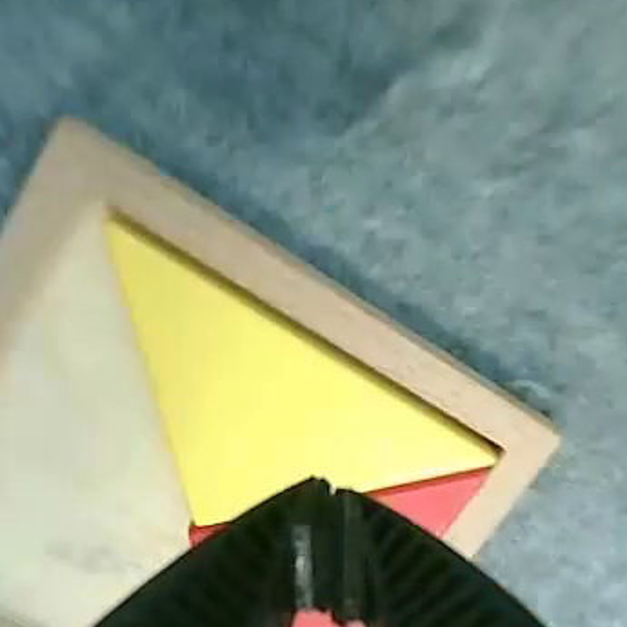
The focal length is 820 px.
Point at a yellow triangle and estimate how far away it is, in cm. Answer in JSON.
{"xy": [275, 384], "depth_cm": 17.2}
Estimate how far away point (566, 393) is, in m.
0.18
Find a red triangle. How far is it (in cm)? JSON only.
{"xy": [433, 502], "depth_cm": 18.2}
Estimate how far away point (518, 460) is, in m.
0.18
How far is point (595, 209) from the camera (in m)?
0.17
